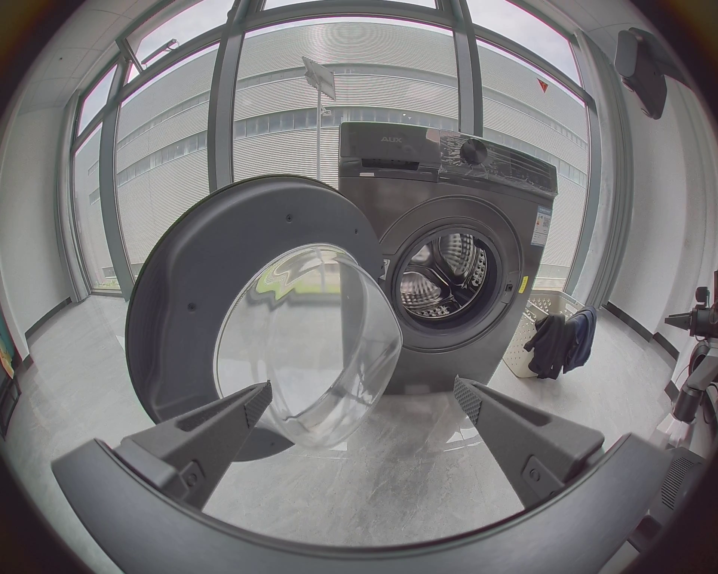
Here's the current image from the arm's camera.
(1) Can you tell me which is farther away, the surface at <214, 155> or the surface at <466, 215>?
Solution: surface at <214, 155>
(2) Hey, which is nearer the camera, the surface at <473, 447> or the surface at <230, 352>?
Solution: surface at <230, 352>
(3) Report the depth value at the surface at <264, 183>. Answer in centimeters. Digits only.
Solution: 17.3
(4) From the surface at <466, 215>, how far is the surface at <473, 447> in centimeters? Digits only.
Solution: 71.2
